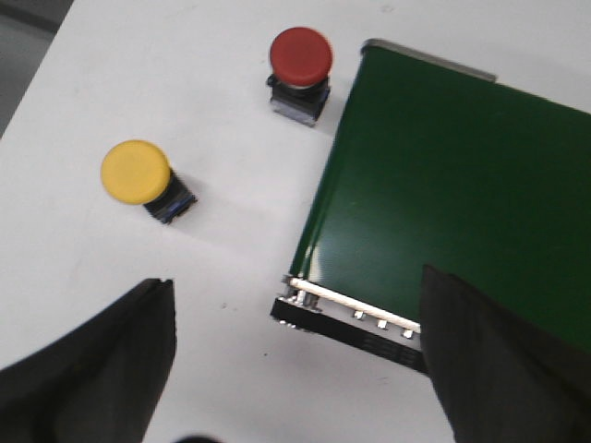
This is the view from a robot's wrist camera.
1. Suppose the red button located at (300, 55) and the yellow button located at (136, 168) switched positions. On which side of the red button located at (300, 55) would the yellow button located at (136, 168) then be, left or right?
Right
2. In 'from the camera, the yellow button located at (136, 168) is on the ___ of the red button located at (300, 55)', which option is correct, left or right?
Left
3. Ranking the objects by how close they appear to the image's bottom edge, closest first, does the yellow button located at (136, 168) rank above the red button located at (300, 55)?
Yes
